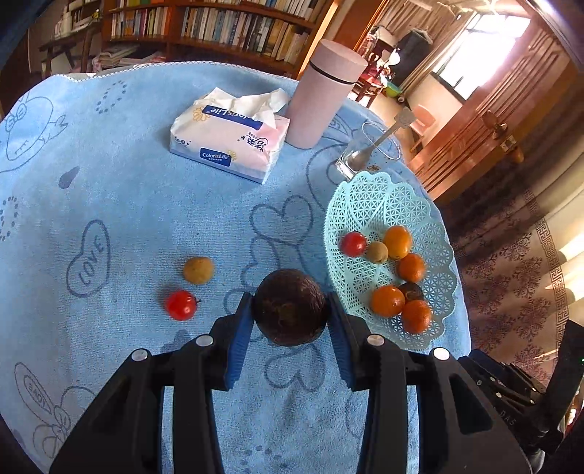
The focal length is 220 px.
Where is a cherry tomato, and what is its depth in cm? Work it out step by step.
Location: (353, 244)
Opposite edges: (339, 244), (366, 244)
Apparent size = 366 - 339 = 27 px
Real size ≈ 3.1 cm
Depth = focal length · real size / apparent size = 220 · 3.1 / 27 = 25.3 cm
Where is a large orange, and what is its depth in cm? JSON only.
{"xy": [386, 302], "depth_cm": 22.2}
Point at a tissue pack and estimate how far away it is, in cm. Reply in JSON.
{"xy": [230, 133], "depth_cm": 21.3}
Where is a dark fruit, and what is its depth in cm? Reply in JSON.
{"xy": [291, 313], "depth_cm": 10.7}
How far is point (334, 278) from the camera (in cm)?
18.7
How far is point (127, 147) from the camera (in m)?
0.211
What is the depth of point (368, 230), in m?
0.286
